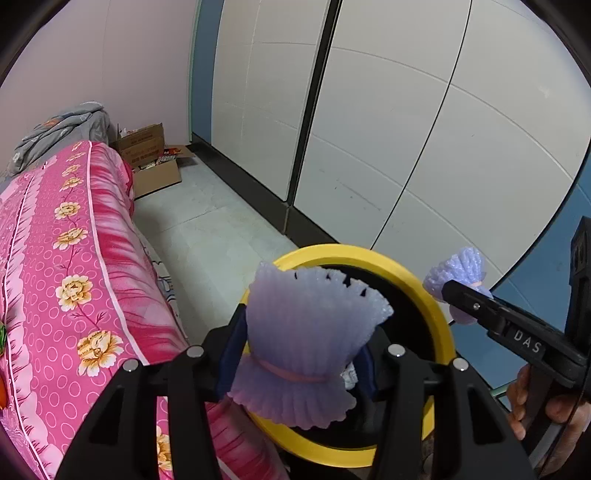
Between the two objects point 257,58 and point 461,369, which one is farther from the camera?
point 257,58

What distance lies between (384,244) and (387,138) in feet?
1.05

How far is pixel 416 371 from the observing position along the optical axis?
0.202 feet

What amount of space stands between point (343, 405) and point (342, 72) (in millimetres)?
716

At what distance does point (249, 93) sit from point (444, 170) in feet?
2.67

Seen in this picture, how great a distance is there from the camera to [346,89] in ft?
1.68

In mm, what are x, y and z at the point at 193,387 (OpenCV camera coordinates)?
(-31, 42, 55)

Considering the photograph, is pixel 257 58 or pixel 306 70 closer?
pixel 306 70

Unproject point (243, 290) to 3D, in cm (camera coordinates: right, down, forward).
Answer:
(-20.1, 15.1, 84.6)

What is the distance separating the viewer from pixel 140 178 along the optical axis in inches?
40.99

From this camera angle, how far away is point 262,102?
2.501 feet

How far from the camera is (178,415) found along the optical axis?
4.4cm

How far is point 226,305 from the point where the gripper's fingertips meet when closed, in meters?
0.72

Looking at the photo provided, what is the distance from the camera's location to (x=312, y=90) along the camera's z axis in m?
0.59

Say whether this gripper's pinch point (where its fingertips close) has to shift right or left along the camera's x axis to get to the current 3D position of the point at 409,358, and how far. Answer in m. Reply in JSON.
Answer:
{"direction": "right", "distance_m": 0.042}

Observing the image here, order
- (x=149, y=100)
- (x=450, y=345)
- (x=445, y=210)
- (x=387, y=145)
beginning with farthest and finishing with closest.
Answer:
(x=149, y=100) → (x=387, y=145) → (x=445, y=210) → (x=450, y=345)

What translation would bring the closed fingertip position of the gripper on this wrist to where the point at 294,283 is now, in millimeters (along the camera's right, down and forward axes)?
(0, -23, -49)

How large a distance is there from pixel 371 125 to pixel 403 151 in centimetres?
11.5

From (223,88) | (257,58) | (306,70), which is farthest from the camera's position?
(223,88)

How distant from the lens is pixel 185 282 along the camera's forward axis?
0.81 m

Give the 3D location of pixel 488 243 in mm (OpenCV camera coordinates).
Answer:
(473, -19, 405)

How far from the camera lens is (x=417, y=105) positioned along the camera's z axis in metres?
0.40

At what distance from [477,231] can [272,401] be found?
578 millimetres

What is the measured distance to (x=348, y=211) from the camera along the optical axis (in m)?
0.72

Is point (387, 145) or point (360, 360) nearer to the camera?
point (360, 360)

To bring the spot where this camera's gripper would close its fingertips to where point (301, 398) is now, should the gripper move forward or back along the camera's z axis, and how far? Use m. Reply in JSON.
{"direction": "back", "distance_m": 0.047}

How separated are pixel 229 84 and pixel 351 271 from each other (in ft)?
3.51
